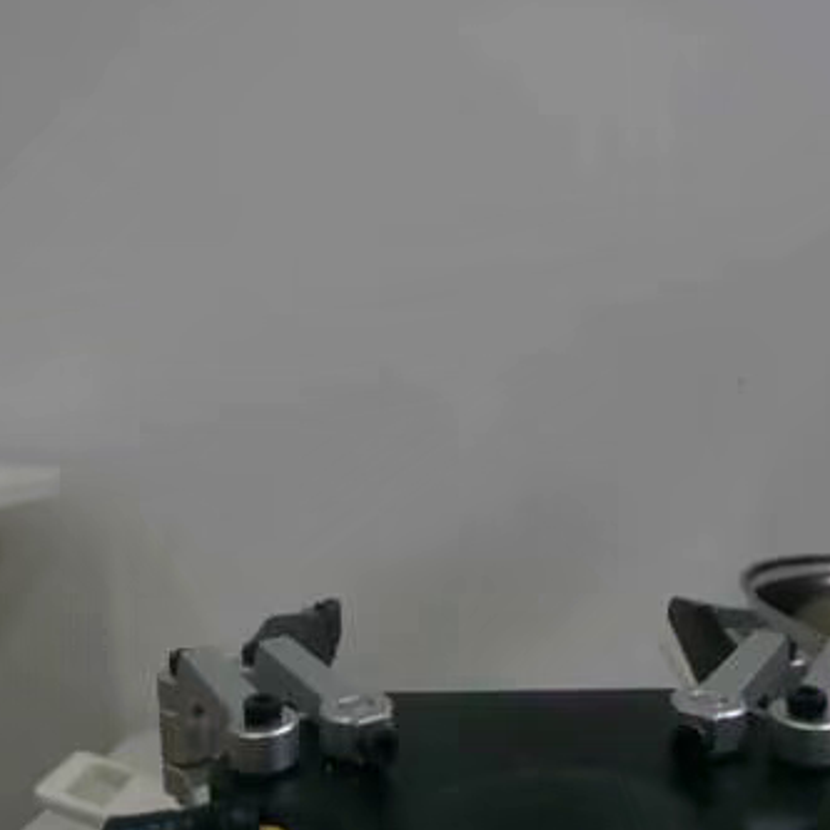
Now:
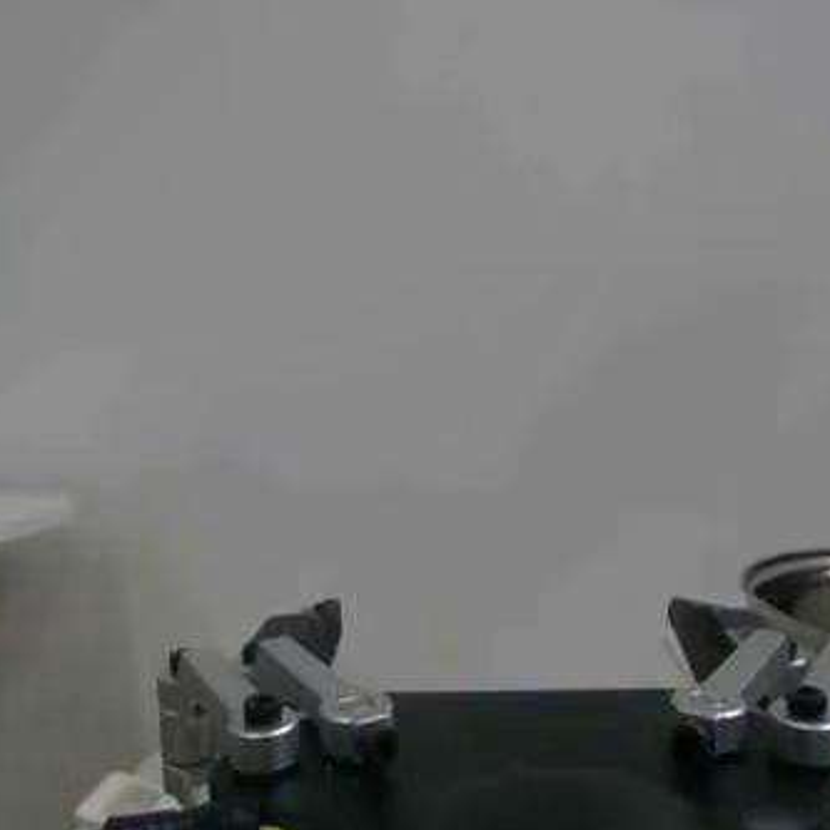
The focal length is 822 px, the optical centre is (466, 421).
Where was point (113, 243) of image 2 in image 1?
[111, 214]
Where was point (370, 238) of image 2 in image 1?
[373, 219]
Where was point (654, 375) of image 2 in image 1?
[658, 372]
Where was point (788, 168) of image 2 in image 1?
[805, 165]
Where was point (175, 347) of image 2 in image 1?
[169, 324]
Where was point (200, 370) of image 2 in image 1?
[194, 347]
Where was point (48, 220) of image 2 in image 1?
[46, 189]
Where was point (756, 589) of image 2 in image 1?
[757, 590]
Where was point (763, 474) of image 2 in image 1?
[767, 479]
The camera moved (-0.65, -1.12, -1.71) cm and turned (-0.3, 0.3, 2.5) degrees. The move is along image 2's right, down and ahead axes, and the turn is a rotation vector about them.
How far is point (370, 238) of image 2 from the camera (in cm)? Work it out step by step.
Same point in image 1: (373, 219)
Lens distortion: small
Without the rotation = (373, 219) rotated by (0.3, -0.3, -2.5) degrees = (360, 219)
Disparity in y = 219 - 238 = -19 px
Pixels from centre = 219 - 421 = -202 px
Depth = (focal length * move down - pixels from centre * move ahead) / disparity = (822 * (-1.12) - (-202) * (-1.71)) / (-19) = (-920.64 - 345.42) / (-19) = -1266.06 / (-19) = 66.6 cm
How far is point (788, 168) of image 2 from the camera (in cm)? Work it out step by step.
Same point in image 1: (805, 165)
Lens distortion: small
Without the rotation = (805, 165) rotated by (0.3, -0.3, -2.5) degrees = (789, 146)
Disparity in y = 146 - 168 = -22 px
Pixels from centre = 146 - 421 = -275 px
Depth = (focal length * move down - pixels from centre * move ahead) / disparity = (822 * (-1.12) - (-275) * (-1.71)) / (-22) = (-920.64 - 470.25) / (-22) = -1390.89 / (-22) = 63.2 cm
